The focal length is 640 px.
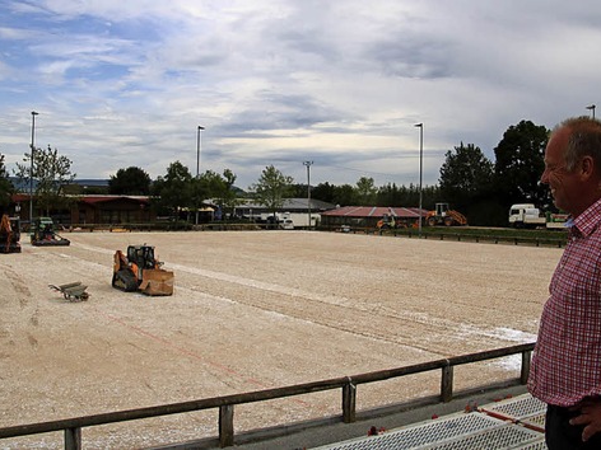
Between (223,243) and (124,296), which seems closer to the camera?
(124,296)

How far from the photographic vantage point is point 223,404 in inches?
219

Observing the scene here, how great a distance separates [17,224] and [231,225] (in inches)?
1050

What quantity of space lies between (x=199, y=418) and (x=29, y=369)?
4.03m

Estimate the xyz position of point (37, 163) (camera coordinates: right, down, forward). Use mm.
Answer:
(-29712, -6972, 71949)

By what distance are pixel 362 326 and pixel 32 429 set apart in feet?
35.7

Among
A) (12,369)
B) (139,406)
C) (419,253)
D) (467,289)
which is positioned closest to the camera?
(139,406)

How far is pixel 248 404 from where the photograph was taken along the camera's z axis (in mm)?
8749

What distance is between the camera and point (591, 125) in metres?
2.68

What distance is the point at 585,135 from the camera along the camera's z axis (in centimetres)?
267

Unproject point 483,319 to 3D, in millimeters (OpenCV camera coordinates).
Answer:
(4548, 2365, 16180)

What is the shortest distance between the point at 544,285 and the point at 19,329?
58.0 feet

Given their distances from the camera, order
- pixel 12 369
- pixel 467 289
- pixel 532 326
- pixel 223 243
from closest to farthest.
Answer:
1. pixel 12 369
2. pixel 532 326
3. pixel 467 289
4. pixel 223 243

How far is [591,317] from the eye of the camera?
2608 millimetres

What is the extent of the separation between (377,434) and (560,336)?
134 inches

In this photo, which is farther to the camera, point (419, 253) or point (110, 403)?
point (419, 253)

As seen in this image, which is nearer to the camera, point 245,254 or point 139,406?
point 139,406

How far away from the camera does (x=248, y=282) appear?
23020 mm

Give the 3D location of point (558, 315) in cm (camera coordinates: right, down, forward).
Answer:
(109, 38, 275)

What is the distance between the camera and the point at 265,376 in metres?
10.4

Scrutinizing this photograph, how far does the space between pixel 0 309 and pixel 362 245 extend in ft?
105

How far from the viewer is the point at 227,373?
34.6 feet

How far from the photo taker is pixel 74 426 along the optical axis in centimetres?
501
